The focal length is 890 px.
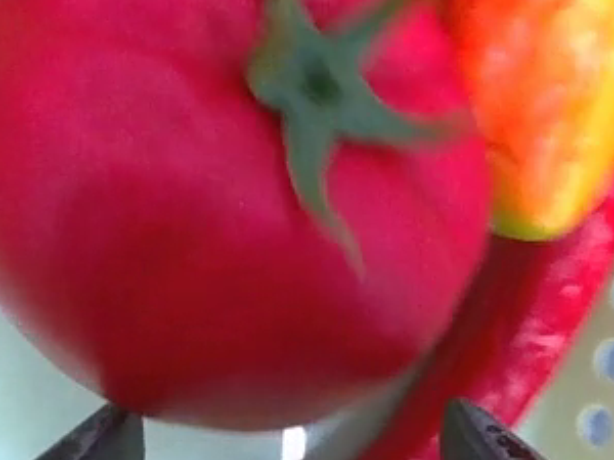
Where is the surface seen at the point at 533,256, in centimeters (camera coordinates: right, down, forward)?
(4.6, 0.6, 17.9)

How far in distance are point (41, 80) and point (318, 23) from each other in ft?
0.113

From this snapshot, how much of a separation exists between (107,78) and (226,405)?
0.151 ft

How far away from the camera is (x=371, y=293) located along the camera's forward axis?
11.5 cm

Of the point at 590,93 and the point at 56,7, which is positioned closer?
the point at 56,7

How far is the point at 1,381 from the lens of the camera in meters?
0.168

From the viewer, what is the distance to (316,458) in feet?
0.622

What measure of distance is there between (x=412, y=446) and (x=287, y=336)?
2.99 inches

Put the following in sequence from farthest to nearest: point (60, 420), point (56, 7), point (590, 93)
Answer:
point (60, 420) > point (590, 93) > point (56, 7)

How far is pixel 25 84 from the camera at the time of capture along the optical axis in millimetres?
108

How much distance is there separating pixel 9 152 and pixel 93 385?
0.035 meters

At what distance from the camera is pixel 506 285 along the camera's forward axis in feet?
0.593

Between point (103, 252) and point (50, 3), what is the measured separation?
1.20 inches

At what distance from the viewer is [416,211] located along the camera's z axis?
0.118m

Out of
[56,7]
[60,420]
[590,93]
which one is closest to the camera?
[56,7]

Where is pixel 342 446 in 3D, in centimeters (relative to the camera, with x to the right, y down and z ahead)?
(0.8, 4.8, 19.1)

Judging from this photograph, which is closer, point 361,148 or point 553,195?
point 361,148

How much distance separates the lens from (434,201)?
0.120 m

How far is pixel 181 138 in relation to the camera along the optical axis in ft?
0.349

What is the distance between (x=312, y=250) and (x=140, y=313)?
0.023 metres

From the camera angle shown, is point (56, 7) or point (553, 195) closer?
point (56, 7)

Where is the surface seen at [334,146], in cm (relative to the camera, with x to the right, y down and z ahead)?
(0.3, -1.0, 11.2)

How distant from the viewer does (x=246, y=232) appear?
108 mm
